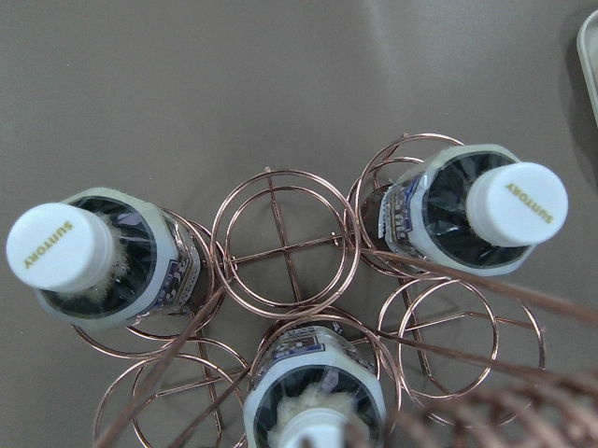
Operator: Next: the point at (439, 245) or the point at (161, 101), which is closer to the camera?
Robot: the point at (439, 245)
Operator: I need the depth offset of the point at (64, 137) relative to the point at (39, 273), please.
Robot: about 21.9 centimetres
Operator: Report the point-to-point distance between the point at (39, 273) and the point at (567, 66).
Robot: about 43.4 centimetres
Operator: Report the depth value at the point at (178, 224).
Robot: about 23.4 centimetres
